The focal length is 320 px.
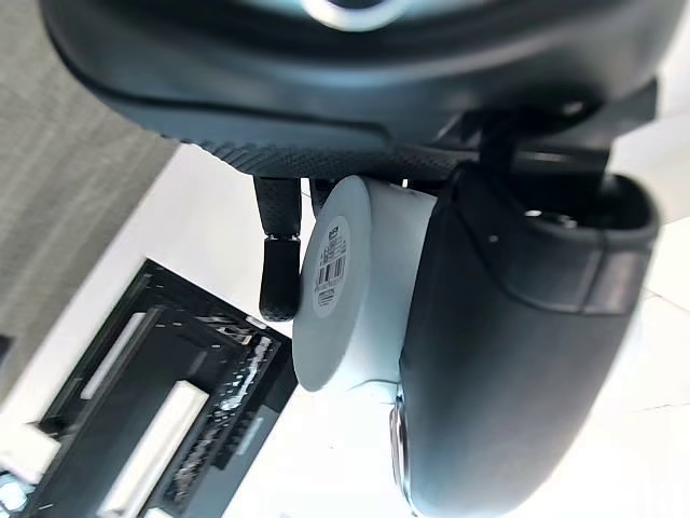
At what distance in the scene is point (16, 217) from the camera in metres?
0.755

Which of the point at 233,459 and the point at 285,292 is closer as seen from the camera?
the point at 285,292

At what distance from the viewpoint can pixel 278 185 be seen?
0.125 metres

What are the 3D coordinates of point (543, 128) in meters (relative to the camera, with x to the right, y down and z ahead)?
(0.025, -0.020, 0.044)

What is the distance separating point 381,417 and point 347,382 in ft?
0.044

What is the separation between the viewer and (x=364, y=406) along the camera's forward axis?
8.2 centimetres

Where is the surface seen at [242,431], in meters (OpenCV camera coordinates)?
(-0.334, 0.433, 0.901)

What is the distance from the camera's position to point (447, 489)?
0.205ft

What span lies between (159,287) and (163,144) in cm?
45.9

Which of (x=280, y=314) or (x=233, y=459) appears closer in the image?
(x=280, y=314)

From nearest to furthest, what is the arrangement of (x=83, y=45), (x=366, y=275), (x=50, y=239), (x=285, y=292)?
(x=83, y=45)
(x=366, y=275)
(x=285, y=292)
(x=50, y=239)

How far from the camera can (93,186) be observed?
0.891m

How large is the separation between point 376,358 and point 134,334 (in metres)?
0.785

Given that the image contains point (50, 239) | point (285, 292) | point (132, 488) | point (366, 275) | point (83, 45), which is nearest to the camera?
point (83, 45)

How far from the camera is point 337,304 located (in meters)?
0.088

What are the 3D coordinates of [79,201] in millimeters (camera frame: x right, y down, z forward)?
(-774, -204, 877)

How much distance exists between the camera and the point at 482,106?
0.046 m

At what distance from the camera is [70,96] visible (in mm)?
732

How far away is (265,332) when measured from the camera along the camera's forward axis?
0.940 m

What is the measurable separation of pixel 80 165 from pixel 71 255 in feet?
0.916

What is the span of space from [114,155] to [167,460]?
812mm

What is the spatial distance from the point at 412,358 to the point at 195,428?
76.3 cm

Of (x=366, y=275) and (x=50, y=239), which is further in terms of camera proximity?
(x=50, y=239)
